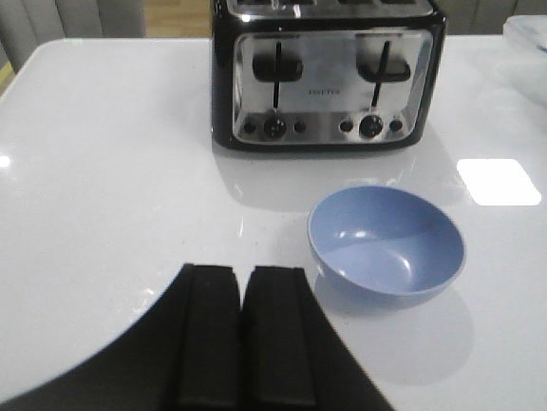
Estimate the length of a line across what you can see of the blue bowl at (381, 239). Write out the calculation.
True size ≈ 13.2 cm
Opposite edges: (310, 241), (462, 241)
Size in the image = 462 − 310 = 152 px
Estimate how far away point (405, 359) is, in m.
0.384
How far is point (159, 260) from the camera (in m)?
0.462
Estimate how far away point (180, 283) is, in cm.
10.6
